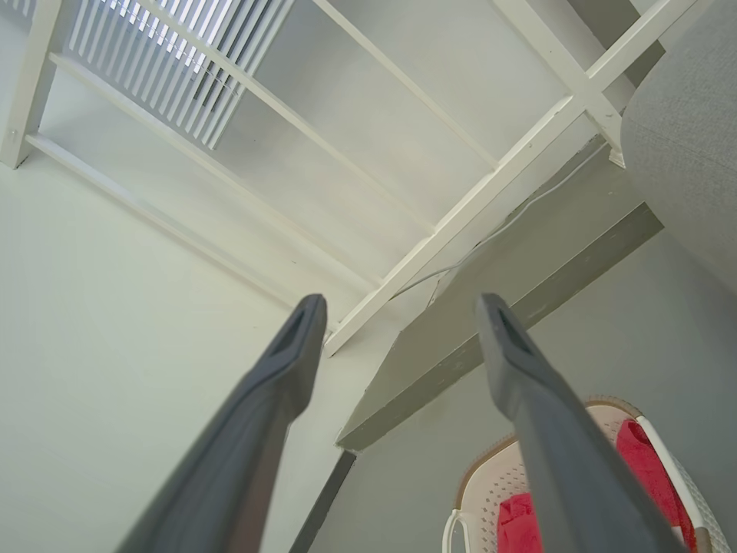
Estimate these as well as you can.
Q: distance camera the spot at pixel <578, 413>
[A] 3.9 cm
[B] 7.0 cm
A: [B] 7.0 cm
Q: What is the depth value of the spot at pixel <136, 180>?
[A] 92.3 cm
[B] 202.9 cm
A: [A] 92.3 cm
Q: If I'm looking through this camera, how far away is the spot at pixel <484, 516>?
[A] 83.3 cm
[B] 50.9 cm
A: [B] 50.9 cm
